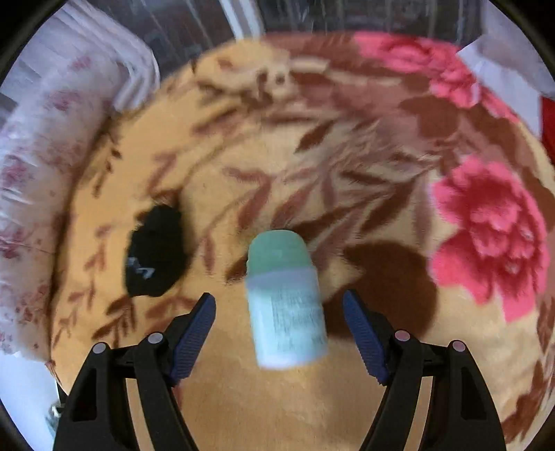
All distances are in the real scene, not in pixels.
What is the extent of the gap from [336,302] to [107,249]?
26.6cm

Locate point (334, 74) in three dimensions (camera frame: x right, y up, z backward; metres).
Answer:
(0.074, 0.225, -0.216)

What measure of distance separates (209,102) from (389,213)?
0.270 m

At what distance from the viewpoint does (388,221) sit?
153 millimetres

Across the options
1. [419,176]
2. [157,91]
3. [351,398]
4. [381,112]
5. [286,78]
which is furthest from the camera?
[157,91]

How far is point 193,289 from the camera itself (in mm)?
174

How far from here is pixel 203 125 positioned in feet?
0.758

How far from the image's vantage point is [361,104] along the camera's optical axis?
0.196 meters

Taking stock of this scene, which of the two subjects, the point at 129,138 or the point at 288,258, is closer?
the point at 288,258

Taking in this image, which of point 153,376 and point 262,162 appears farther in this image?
point 262,162

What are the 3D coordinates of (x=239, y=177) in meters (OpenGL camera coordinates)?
(-0.038, 0.059, -0.192)

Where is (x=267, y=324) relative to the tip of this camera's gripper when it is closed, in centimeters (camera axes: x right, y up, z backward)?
(-0.8, -1.0, 1.4)

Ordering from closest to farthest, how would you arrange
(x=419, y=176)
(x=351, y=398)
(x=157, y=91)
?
(x=351, y=398) < (x=419, y=176) < (x=157, y=91)

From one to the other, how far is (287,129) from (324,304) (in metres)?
0.173

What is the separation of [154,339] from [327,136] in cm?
21.2

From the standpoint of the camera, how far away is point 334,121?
0.642 feet

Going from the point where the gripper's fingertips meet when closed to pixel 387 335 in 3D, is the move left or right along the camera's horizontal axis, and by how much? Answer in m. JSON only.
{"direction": "right", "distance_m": 0.044}

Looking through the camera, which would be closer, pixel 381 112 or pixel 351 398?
pixel 351 398

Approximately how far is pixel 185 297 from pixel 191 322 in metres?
0.102

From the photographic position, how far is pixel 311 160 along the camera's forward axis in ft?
0.601

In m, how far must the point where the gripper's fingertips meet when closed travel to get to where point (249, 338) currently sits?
0.053

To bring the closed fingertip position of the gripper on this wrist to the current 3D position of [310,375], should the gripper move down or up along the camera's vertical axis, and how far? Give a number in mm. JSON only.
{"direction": "down", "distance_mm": 64}

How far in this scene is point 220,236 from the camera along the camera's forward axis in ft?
0.584

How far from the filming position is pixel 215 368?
0.148 meters

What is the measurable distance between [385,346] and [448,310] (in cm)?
10.9

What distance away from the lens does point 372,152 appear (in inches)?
6.87

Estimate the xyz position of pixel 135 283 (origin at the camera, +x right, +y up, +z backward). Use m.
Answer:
(-0.117, -0.034, -0.143)
